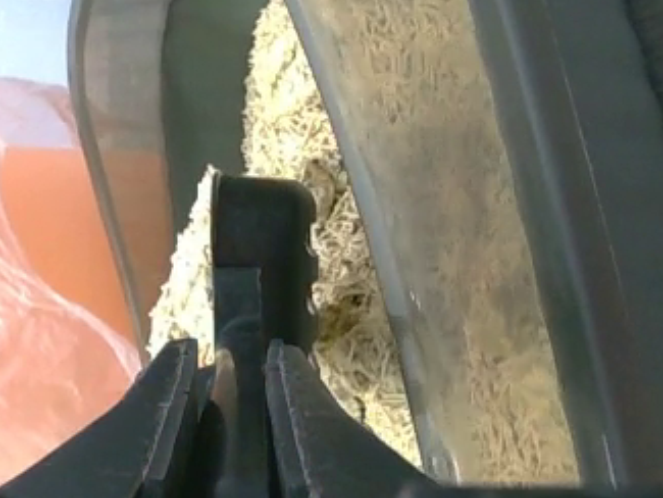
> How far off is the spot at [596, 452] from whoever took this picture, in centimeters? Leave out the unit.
15.3
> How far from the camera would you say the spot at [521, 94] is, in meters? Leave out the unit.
0.169
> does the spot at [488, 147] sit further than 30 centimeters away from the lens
No
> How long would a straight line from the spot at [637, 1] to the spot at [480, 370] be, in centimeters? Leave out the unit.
12.2
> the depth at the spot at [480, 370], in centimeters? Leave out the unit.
16.1
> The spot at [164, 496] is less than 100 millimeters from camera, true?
Yes
